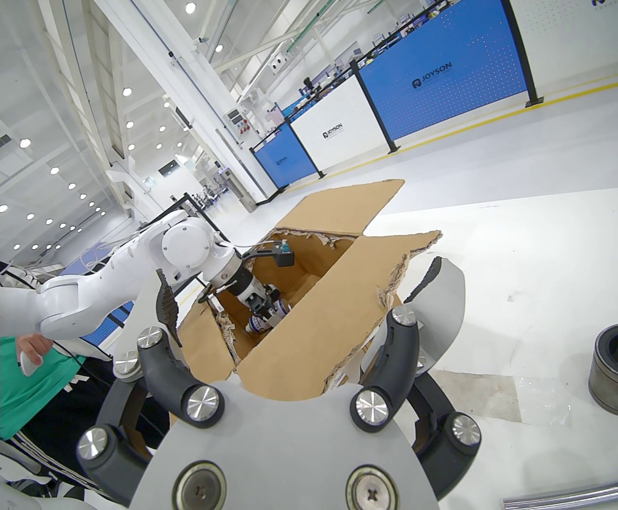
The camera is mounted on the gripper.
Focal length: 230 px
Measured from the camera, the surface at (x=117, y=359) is 7.9 cm away.
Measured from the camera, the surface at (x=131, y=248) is 36.8 cm away.
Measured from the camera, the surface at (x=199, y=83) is 385.2 cm away.
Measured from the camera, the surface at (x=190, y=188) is 575.3 cm away.
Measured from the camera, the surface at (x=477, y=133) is 210.9 cm away.
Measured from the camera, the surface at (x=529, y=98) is 194.2 cm away.
